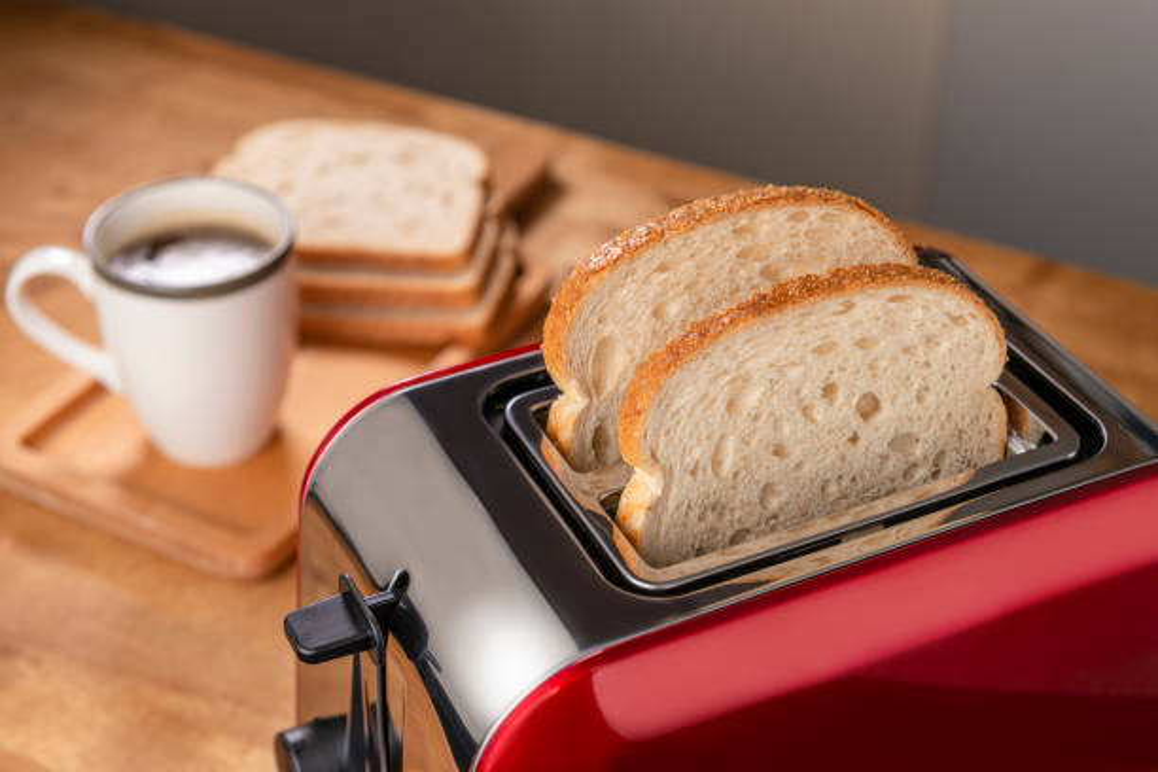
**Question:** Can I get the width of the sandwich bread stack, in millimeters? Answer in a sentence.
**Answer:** A grasp on the sandwich bread stack requires a jaw opening of about 104 mm.

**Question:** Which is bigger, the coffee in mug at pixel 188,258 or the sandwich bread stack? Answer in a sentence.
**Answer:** Comparing the sandwich bread stack and the coffee in mug at pixel 188,258, the one that measures more along its longest axis is the sandwich bread stack.

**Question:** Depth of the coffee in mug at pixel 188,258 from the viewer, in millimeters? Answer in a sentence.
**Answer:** As far as I can tell, the coffee in mug at pixel 188,258 is 769 mm from the camera.

